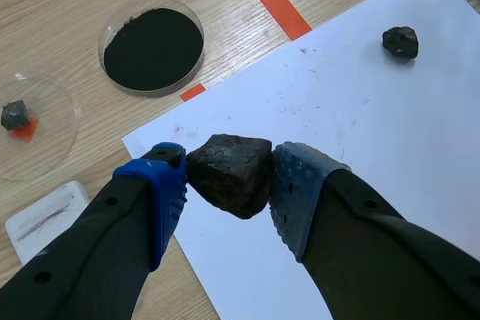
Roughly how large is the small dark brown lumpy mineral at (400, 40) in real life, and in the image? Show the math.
Physical span ≈ 2.3 cm
Opposite edges: (400, 26), (400, 57)
Span in pixels = 57 - 26 = 31 px
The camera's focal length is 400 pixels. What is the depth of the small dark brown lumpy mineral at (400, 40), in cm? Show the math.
Distance from the camera = focal length × physical span / span in pixels = 400 × 2.3 / 31 = 29.7 cm
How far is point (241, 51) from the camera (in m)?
0.323
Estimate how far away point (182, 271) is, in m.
0.276
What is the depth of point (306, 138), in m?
0.296
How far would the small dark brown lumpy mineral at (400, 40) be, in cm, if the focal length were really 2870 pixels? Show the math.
Distance from the camera = focal length × physical span / span in pixels = 2870 × 2.3 / 31 = 212.9 cm
